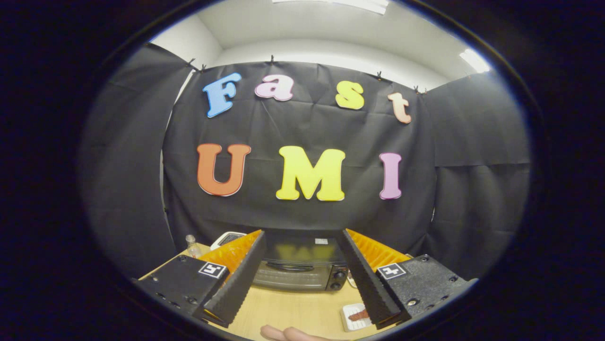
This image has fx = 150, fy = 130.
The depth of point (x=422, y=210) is 77cm.
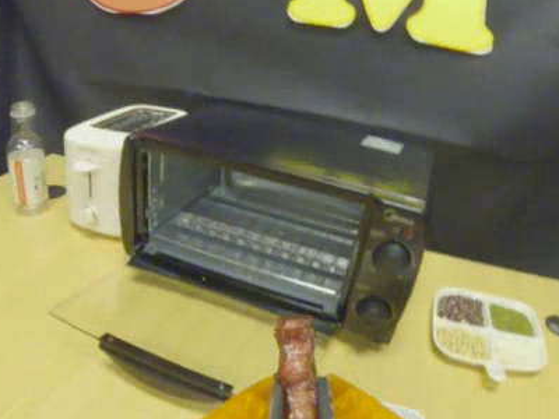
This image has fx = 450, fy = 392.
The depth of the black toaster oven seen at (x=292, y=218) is 66cm.
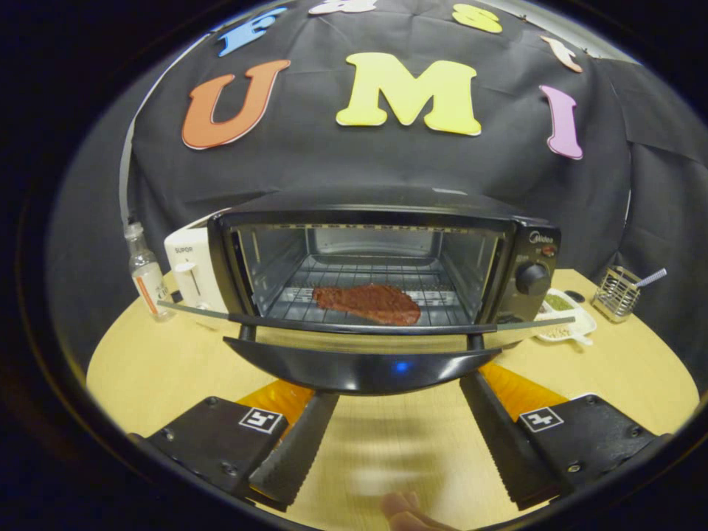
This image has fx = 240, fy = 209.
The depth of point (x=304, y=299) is 31cm.
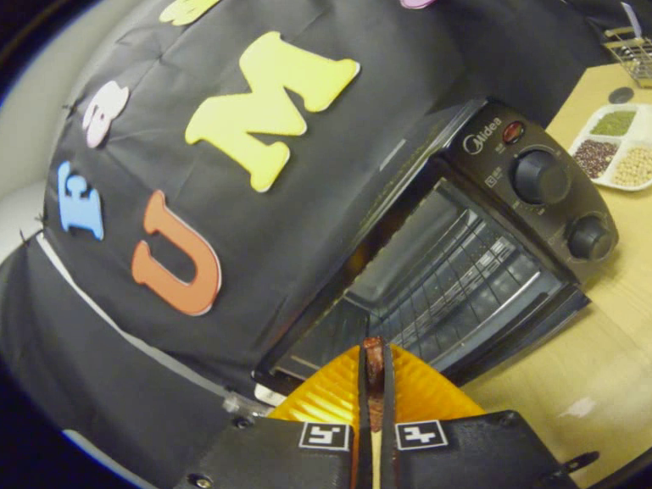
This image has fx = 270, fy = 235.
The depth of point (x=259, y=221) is 57cm.
